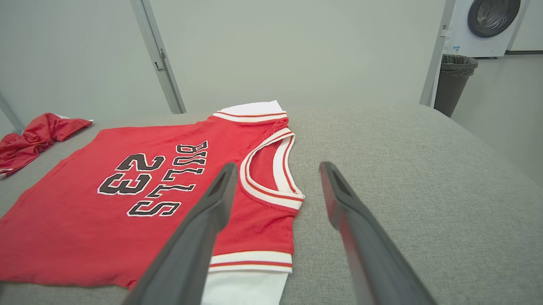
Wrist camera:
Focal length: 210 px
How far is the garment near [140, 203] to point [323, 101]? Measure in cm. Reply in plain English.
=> That's roughly 68.3 centimetres.
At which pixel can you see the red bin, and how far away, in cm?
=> I don't see any red bin in this image.
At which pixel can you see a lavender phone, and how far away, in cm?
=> I can't tell, because I don't see any lavender phone.
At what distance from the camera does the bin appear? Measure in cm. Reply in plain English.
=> The bin sits about 92.6 centimetres away.
